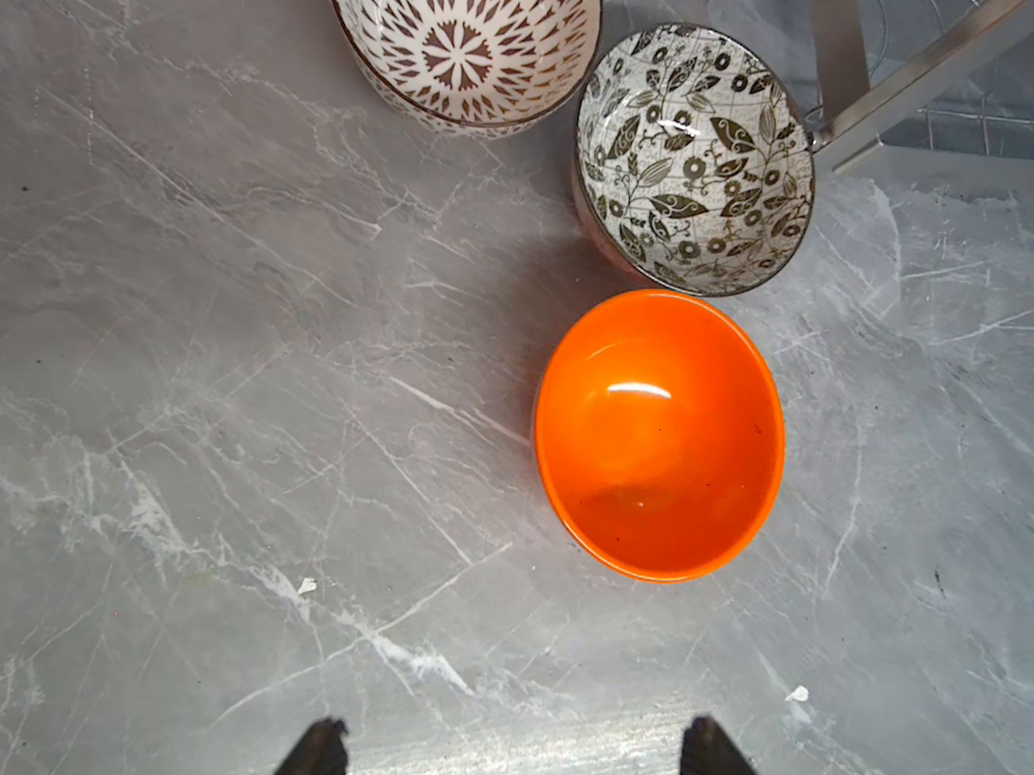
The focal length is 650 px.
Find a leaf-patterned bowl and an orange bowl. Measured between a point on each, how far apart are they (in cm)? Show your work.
Leaf-patterned bowl: pixel (696, 166), depth ≈ 33.3 cm
Orange bowl: pixel (657, 419), depth ≈ 30.3 cm
Difference in the image plane ≈ 12.3 cm
Depth difference = 33.3 − 30.3 = 3.0 cm
Straight-line distance = √(difference in the image plane² + depth difference²) = √(12.3² + 3.0²) = 12.7 cm
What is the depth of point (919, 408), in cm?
37.0
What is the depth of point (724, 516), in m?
0.279
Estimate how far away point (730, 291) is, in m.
0.280
